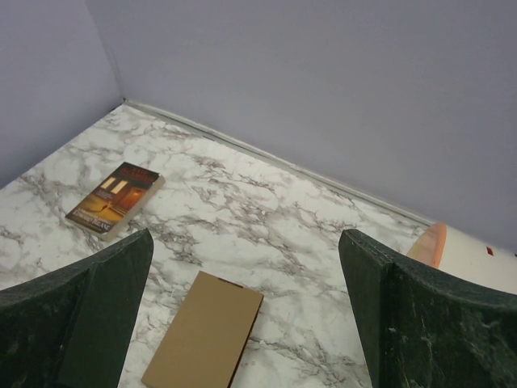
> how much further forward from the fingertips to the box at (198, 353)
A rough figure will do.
0.05 m
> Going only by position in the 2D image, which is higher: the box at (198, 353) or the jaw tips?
the jaw tips
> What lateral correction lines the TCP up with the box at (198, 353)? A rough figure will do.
0.09 m left
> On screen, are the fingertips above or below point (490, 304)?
above
